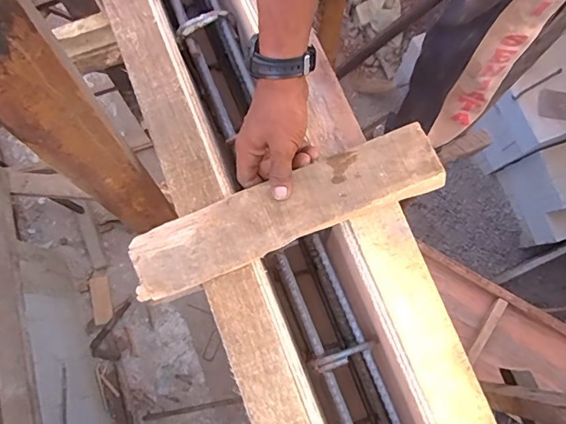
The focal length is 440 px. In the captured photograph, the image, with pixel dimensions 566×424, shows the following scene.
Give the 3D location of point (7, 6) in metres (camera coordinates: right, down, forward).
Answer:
(-0.155, -0.116, 0.249)

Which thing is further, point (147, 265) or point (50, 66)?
point (147, 265)

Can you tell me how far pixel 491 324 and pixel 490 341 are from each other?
0.063 meters

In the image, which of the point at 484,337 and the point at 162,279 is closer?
the point at 162,279

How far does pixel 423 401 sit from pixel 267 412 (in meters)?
0.159

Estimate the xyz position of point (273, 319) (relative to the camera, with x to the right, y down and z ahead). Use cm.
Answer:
(-1.1, 11.4, 47.1)

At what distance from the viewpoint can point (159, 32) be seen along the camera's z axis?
0.547m

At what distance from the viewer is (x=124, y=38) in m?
0.549

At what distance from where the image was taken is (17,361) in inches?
65.91

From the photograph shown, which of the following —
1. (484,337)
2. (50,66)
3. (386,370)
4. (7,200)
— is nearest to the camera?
(50,66)

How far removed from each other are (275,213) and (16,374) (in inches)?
65.04

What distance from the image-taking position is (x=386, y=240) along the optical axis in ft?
1.603

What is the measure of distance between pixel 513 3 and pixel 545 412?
764 mm

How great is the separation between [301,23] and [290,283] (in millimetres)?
291

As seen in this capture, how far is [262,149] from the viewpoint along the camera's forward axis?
0.458 meters

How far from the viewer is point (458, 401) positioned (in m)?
0.451

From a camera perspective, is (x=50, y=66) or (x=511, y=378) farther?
(x=511, y=378)

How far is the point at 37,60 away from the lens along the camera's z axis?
0.969 feet

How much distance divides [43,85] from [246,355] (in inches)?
12.24

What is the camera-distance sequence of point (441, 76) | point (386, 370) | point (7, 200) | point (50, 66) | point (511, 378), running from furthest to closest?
point (7, 200) → point (511, 378) → point (441, 76) → point (386, 370) → point (50, 66)

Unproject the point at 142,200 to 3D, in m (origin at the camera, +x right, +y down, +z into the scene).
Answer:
(-0.192, -0.015, 0.605)

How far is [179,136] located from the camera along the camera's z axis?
1.700ft

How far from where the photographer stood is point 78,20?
0.925 meters
